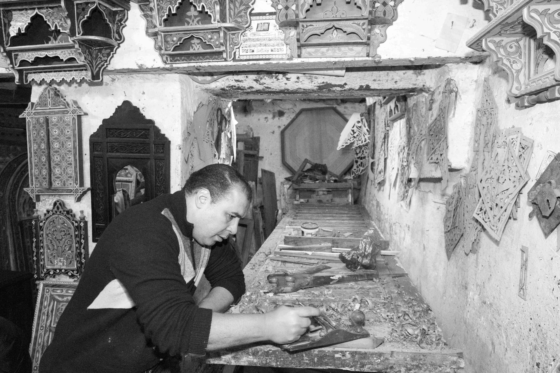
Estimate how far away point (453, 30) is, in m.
2.236
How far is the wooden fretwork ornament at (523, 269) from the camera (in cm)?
155.3
